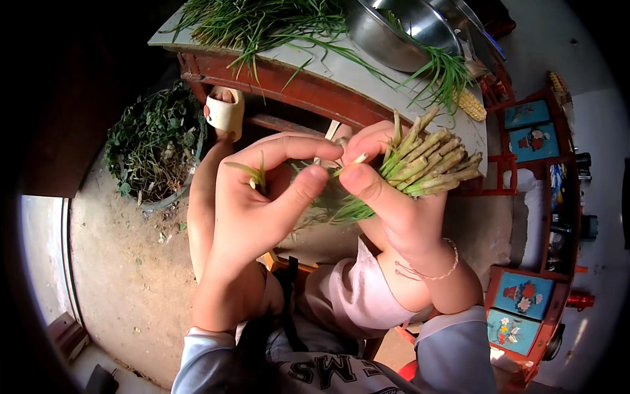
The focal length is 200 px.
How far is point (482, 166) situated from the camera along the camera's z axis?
39.1 cm

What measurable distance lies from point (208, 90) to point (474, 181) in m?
1.274

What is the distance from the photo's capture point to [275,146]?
0.119m

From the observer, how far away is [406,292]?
0.274 metres

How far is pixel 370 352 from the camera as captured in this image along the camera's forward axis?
0.400 m

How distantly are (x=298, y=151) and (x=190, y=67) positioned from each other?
399 millimetres

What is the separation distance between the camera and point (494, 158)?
820 mm

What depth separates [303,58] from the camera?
0.242m

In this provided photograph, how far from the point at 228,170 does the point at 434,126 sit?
35.3 cm

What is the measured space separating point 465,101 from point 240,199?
469 mm

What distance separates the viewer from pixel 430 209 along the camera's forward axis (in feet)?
0.391

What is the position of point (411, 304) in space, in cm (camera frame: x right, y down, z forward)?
(12.6, 15.8, 27.1)

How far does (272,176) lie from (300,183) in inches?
1.62

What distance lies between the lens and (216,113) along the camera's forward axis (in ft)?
1.332

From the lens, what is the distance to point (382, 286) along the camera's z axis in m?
0.300

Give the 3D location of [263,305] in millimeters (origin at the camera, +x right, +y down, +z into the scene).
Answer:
(-123, 185, 320)

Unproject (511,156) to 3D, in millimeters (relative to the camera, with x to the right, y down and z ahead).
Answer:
(1001, -263, 761)

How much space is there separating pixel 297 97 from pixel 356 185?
345 millimetres
